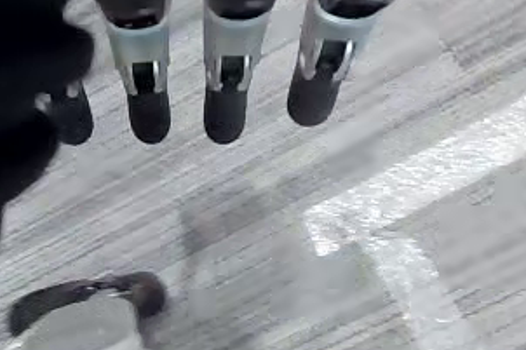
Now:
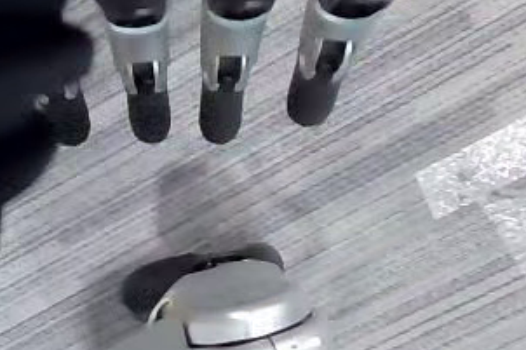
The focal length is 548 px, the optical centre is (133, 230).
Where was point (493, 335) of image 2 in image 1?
out of view
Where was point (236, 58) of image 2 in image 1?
on the gripper
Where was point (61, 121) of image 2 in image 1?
on the gripper
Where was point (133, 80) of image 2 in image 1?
on the gripper
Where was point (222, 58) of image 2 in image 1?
on the gripper
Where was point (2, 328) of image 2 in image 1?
out of view
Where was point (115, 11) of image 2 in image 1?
on the gripper
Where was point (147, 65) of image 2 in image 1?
on the gripper
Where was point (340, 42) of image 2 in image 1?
on the gripper
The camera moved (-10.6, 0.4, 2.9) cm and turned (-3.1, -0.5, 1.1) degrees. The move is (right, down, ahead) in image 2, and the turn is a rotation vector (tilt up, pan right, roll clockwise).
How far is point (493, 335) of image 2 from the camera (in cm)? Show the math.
In image 1: out of view, so can't triangulate
Depth by eye ≈ 57.8 cm
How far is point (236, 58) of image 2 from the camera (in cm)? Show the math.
In image 1: it moves with the camera, so can't triangulate
Depth by eye ≈ 17.9 cm
